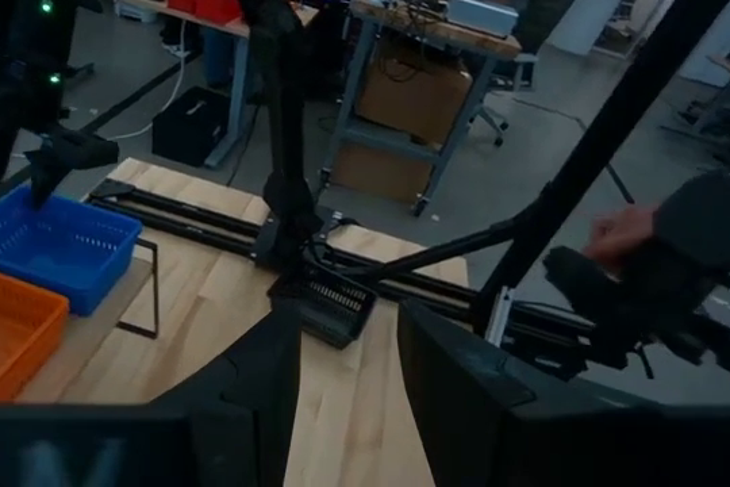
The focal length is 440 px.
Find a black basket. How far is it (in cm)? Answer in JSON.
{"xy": [331, 302], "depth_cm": 75.7}
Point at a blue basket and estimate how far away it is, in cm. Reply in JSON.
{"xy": [61, 245], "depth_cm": 51.9}
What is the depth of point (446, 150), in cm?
235.3
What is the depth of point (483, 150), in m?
3.501
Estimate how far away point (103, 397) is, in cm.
55.7
